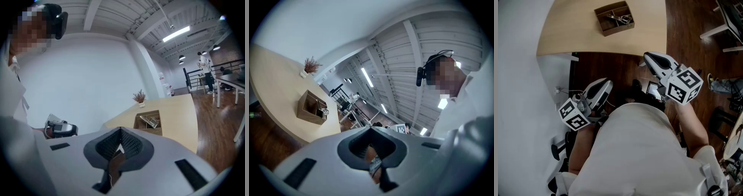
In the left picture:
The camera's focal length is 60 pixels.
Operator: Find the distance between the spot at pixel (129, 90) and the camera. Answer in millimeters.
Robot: About 1211 mm
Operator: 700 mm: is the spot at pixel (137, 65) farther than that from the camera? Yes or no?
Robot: Yes
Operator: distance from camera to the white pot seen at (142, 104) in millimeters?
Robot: About 876 mm
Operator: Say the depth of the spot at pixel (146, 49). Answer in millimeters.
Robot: About 1914 mm
